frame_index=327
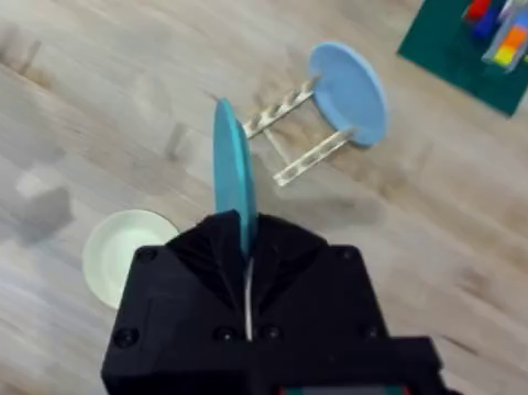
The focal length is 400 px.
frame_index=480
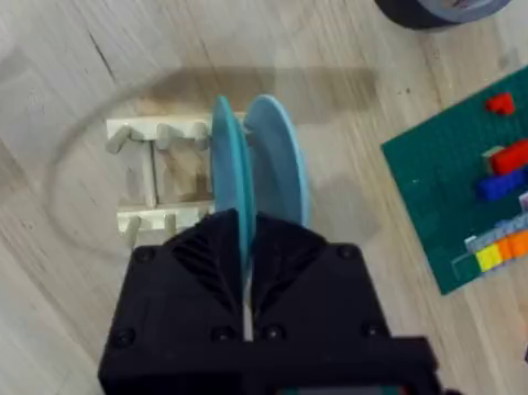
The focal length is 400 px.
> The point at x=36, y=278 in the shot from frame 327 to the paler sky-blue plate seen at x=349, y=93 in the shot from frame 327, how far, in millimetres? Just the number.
397
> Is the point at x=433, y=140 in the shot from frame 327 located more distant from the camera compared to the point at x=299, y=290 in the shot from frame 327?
Yes.
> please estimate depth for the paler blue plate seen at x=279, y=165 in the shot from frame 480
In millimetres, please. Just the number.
227
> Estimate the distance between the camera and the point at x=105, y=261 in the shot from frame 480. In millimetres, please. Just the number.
313
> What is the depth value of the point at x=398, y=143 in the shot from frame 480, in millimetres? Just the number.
330
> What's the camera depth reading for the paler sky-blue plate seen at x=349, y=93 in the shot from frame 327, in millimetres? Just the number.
412
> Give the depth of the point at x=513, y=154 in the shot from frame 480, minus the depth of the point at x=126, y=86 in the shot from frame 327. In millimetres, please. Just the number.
-131
